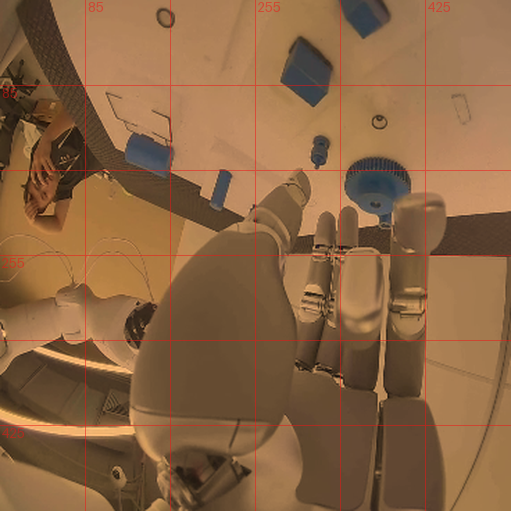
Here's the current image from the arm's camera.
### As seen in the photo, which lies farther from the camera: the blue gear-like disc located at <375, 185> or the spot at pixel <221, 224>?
spot at pixel <221, 224>

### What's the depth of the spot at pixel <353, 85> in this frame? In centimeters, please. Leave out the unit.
7.6

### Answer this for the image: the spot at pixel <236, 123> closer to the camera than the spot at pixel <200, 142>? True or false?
True.

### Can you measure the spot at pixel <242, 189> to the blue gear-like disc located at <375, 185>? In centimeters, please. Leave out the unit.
16.6

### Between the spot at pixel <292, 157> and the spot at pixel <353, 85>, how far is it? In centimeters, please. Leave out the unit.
9.3

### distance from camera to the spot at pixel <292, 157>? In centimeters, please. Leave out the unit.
16.8

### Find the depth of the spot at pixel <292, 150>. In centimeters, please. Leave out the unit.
15.8

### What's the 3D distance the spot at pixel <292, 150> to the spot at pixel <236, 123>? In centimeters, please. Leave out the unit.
5.3

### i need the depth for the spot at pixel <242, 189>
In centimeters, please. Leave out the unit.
24.7

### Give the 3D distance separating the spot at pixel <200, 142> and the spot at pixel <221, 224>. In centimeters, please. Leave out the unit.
35.0

